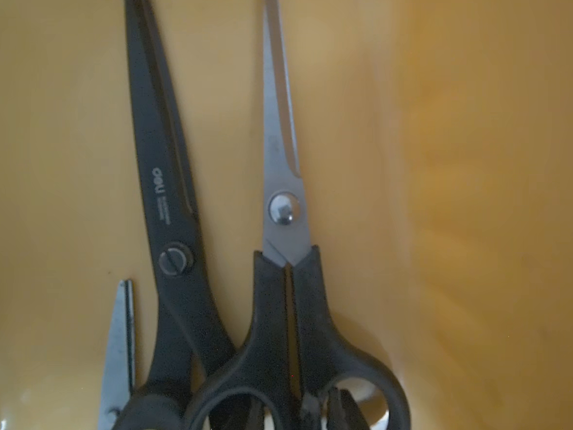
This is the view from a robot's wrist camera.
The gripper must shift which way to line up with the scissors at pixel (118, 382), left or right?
left
